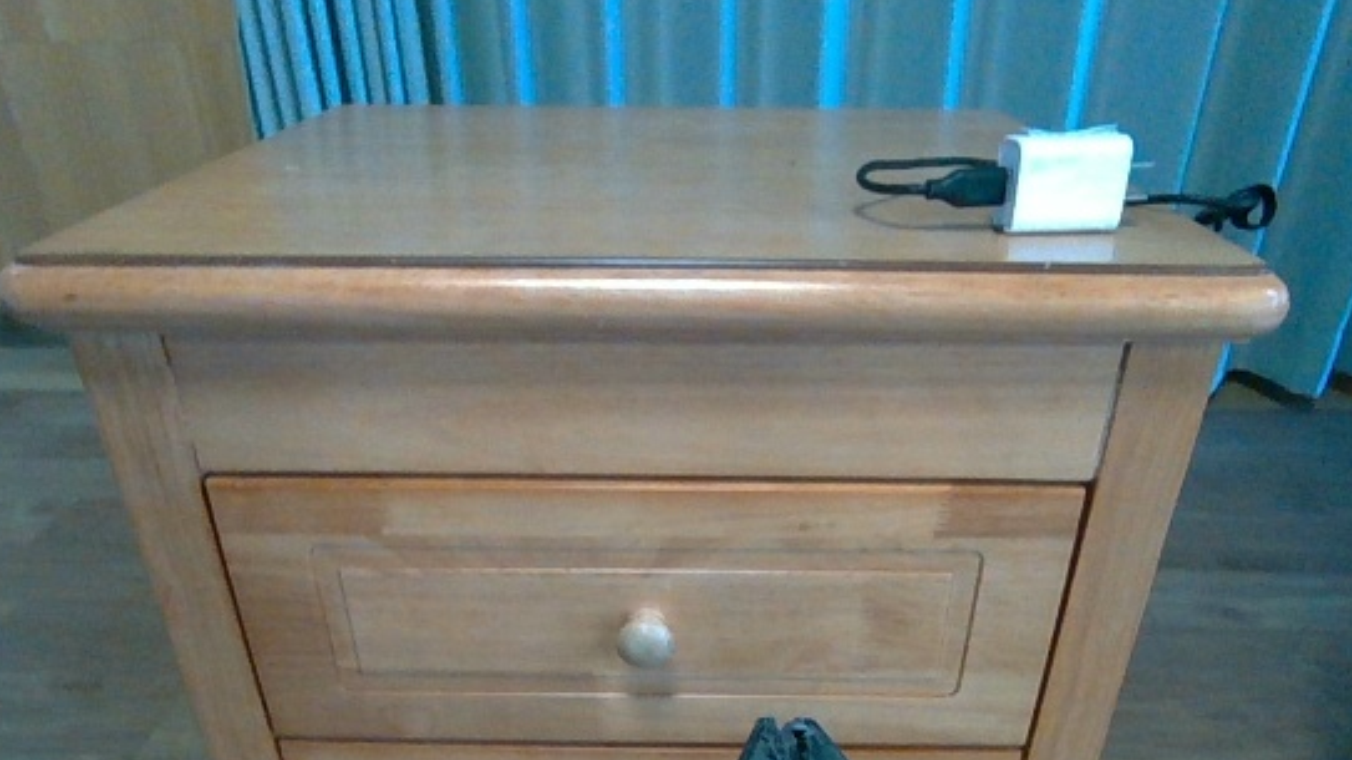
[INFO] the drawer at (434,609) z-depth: 45cm
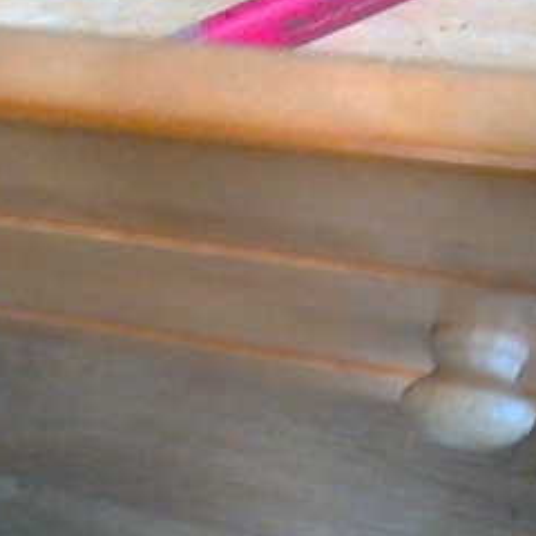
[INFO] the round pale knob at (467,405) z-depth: 16cm
